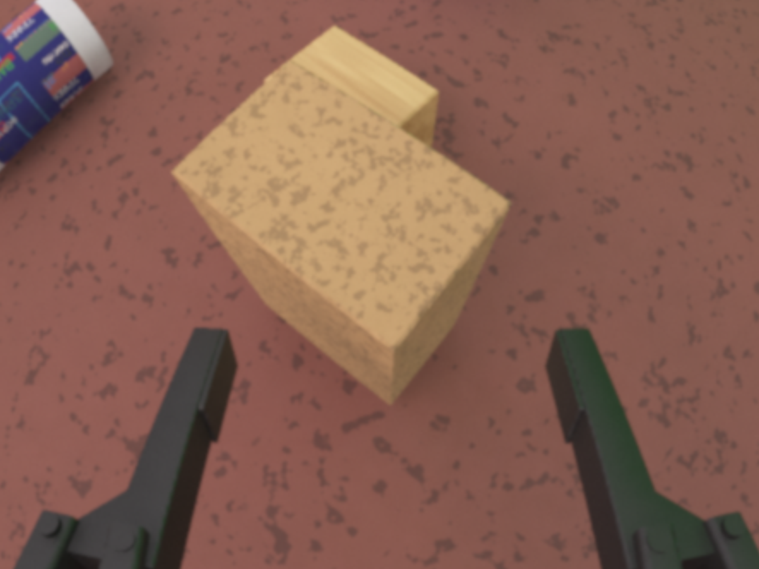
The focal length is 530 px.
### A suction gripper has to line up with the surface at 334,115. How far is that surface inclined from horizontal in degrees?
0

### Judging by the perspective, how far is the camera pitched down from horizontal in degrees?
72

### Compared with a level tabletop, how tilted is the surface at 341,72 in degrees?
0

